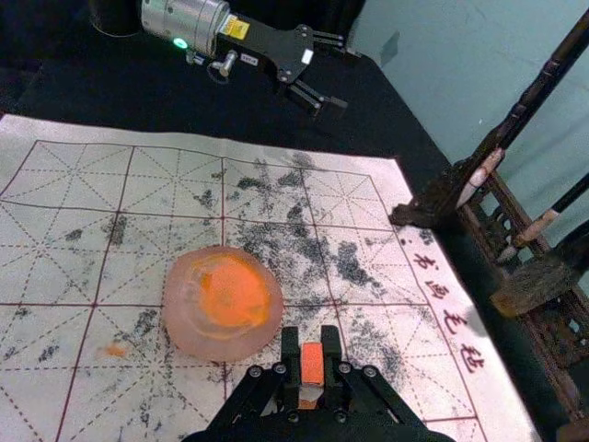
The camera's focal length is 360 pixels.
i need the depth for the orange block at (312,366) The orange block at (312,366) lies at roughly 0.150m from the camera.
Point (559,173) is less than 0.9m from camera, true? Yep.
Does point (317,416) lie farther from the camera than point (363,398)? Nope.
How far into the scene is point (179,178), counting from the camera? Point (179,178) is at a depth of 0.393m.
